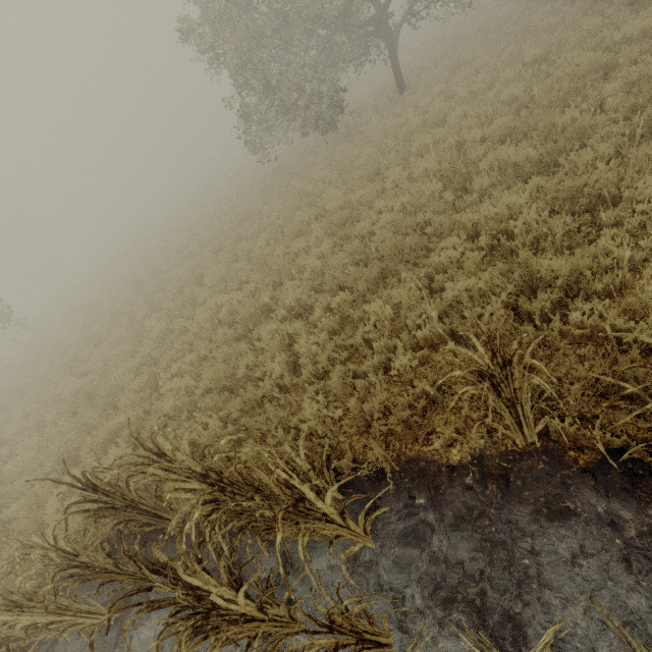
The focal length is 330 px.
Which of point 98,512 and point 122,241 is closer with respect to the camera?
point 98,512

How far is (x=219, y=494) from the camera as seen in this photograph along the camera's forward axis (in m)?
3.24

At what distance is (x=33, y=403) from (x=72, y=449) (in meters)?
5.28

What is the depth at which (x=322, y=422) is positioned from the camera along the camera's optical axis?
14.7ft

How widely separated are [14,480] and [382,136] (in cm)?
1532

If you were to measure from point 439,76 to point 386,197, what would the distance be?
32.3 feet

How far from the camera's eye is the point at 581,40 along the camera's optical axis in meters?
8.95

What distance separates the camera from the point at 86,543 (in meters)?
4.02

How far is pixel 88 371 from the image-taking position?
1154 cm

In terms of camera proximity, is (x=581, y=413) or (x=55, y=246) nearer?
(x=581, y=413)

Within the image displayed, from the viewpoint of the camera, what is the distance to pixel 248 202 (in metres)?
16.5

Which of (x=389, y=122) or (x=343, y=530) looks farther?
(x=389, y=122)

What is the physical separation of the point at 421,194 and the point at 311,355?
454 cm

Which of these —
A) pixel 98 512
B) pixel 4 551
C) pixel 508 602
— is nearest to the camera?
pixel 508 602

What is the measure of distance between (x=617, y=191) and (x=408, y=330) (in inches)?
138

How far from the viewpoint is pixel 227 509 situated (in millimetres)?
3008

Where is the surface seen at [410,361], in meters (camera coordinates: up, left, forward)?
(-0.48, -1.15, 4.44)

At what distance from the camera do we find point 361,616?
3100mm

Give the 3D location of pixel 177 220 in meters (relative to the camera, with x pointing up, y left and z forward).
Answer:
(8.83, 12.42, 27.31)

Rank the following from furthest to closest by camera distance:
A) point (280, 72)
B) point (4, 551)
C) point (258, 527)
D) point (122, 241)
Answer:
point (122, 241)
point (280, 72)
point (4, 551)
point (258, 527)

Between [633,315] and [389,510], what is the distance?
3337 mm

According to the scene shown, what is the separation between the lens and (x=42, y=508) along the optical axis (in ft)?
21.5
